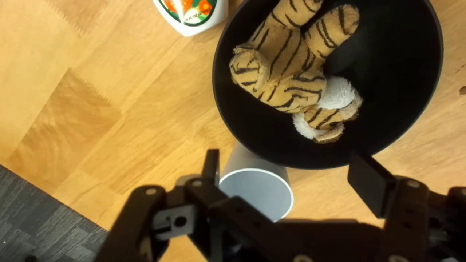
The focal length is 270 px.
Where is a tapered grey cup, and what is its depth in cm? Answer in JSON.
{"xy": [255, 193], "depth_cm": 30.1}
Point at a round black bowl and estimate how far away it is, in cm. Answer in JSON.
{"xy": [393, 120], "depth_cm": 23.4}
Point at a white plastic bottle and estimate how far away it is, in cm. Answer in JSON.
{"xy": [193, 14], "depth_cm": 21.7}
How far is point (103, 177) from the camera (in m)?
0.400
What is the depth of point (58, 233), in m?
1.931
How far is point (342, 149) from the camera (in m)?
0.259
